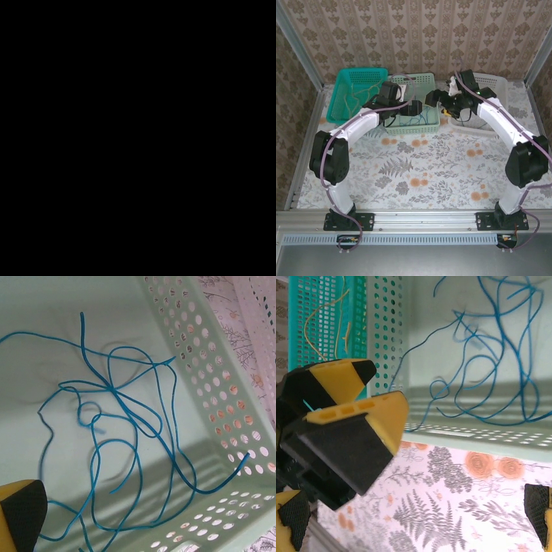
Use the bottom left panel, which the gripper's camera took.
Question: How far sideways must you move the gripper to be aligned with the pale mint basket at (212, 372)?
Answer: Estimate: 4.5cm right.

